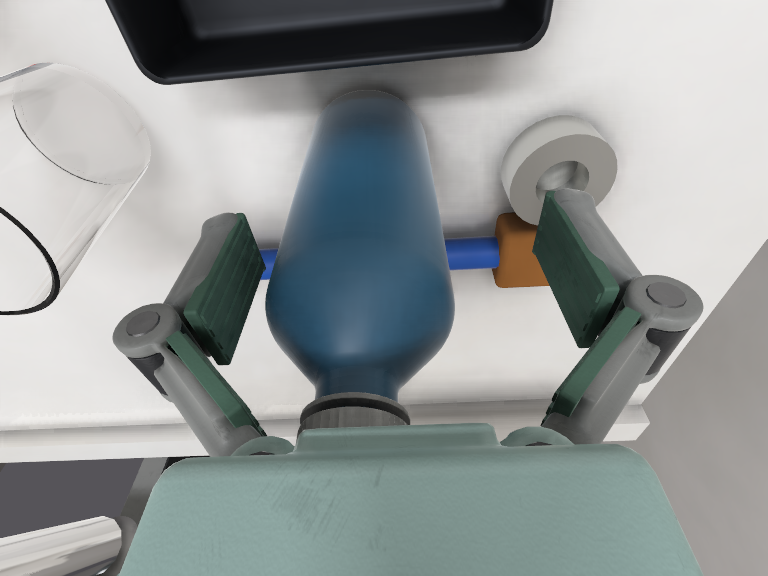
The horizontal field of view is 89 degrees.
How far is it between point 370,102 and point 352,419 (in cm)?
14.0

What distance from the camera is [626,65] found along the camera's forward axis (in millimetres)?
180

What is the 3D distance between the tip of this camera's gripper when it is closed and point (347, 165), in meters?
0.027

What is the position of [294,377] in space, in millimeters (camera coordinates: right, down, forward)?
(-84, 84, 367)

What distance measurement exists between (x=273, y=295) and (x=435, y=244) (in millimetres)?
51

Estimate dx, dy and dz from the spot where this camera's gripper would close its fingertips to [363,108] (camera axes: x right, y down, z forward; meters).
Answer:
(-0.012, -0.057, 0.033)

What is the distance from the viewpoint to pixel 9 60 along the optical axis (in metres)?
0.179

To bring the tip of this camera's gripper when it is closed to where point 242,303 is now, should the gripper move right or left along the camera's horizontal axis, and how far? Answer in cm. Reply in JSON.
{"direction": "left", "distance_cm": 4.9}

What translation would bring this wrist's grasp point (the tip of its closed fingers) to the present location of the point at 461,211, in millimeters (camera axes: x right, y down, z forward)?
(43, -26, 102)

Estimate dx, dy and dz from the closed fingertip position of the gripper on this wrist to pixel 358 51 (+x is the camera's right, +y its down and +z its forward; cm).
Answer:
(-1.3, -6.4, 0.4)

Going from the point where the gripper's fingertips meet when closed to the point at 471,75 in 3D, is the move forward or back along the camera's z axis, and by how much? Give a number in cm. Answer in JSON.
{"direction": "forward", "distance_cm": 4.8}

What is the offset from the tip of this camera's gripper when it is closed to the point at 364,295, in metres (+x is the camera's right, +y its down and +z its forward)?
(-0.009, 0.022, -0.034)

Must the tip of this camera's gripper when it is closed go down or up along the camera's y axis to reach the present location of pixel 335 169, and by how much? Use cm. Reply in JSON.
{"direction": "up", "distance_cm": 2.1}

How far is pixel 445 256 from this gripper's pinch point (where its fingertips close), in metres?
0.021

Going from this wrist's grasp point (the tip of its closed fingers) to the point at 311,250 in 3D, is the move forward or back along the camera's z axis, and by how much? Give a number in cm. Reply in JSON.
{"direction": "back", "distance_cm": 2.9}

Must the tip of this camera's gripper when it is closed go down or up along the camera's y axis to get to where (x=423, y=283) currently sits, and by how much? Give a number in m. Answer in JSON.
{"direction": "down", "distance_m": 0.019}

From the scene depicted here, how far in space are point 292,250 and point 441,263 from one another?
4.4 centimetres

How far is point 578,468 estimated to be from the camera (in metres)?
0.052

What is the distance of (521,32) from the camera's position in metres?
0.136

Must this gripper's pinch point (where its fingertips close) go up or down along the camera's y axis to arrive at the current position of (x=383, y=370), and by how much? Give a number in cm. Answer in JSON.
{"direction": "down", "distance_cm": 4.1}
